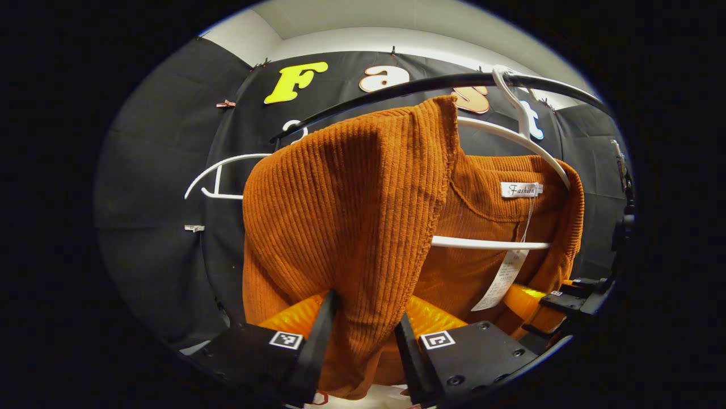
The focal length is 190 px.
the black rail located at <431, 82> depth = 0.130 meters.
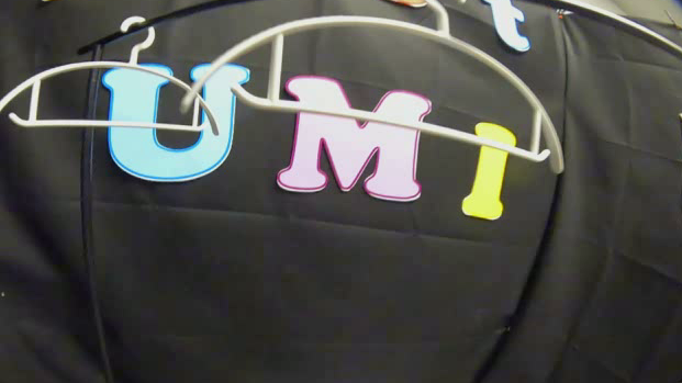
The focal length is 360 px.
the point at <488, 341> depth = 0.963 meters.
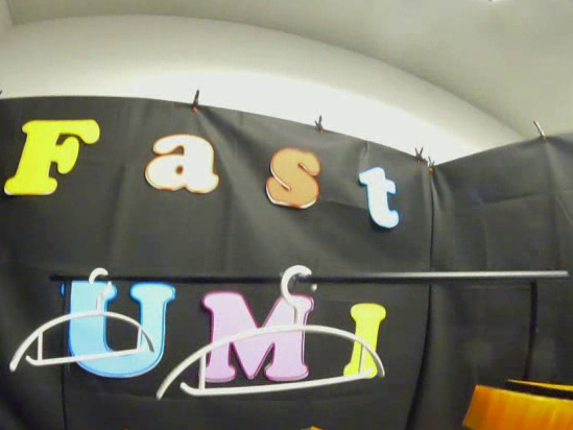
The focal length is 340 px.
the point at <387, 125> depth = 1.798 meters.
